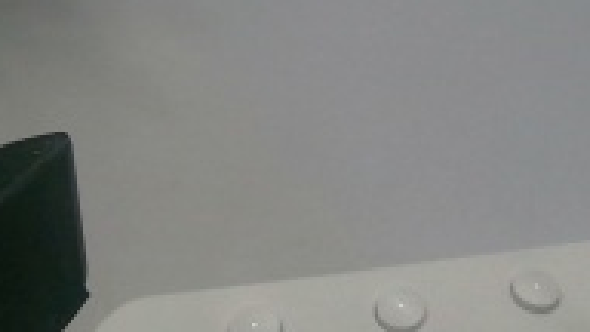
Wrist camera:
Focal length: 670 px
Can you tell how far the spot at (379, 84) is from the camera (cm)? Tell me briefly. The depth of the spot at (379, 84) is 33.8 centimeters.
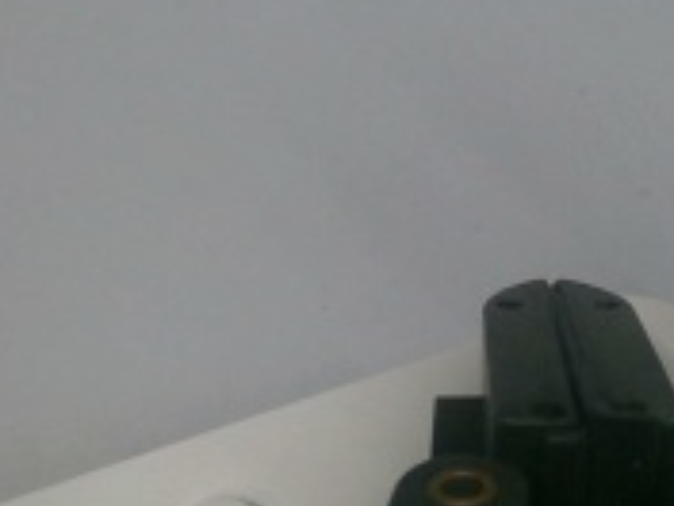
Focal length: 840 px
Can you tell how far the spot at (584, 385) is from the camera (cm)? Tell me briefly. The depth of the spot at (584, 385) is 7.3 centimeters.
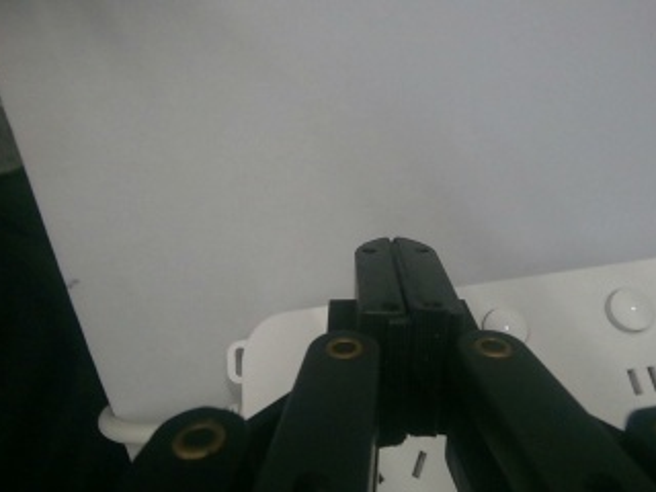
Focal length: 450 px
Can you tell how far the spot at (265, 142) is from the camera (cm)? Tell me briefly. The depth of the spot at (265, 142) is 21.7 centimeters.
